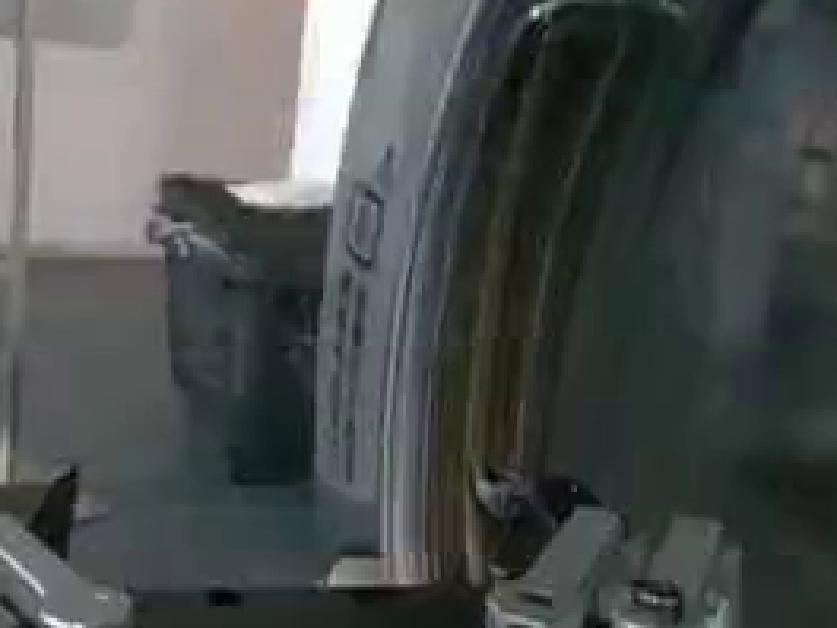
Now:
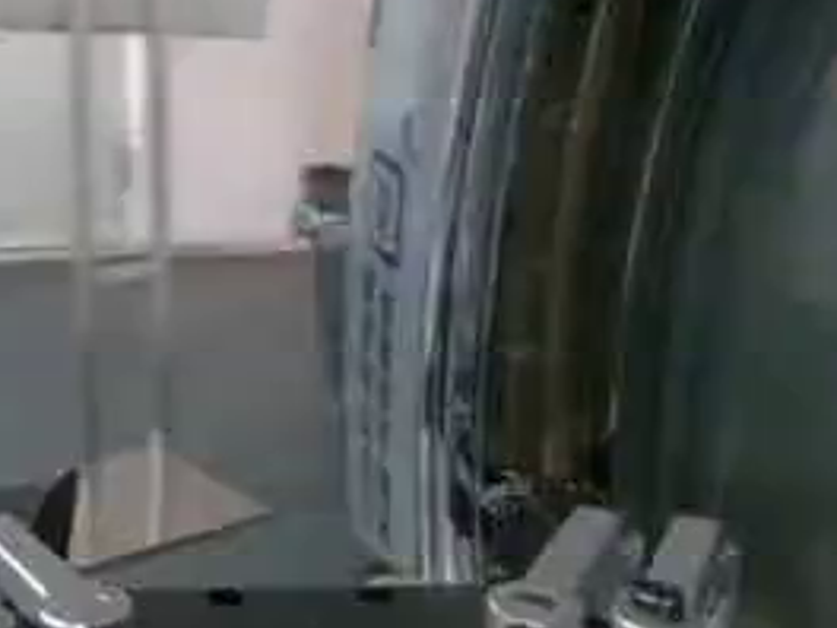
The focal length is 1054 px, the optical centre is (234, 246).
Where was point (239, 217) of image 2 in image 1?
[88, 219]
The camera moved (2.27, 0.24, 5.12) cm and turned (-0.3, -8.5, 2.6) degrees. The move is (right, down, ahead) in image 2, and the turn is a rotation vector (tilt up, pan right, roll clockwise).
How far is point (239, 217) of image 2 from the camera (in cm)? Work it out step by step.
In image 1: (88, 219)
Lens distortion: small
Without the rotation = (88, 219) rotated by (0.3, 8.5, -2.6) degrees = (244, 217)
Disparity in x = 244 - 239 = 5 px, too small to triangulate
Estimated depth ~ 420.8 cm
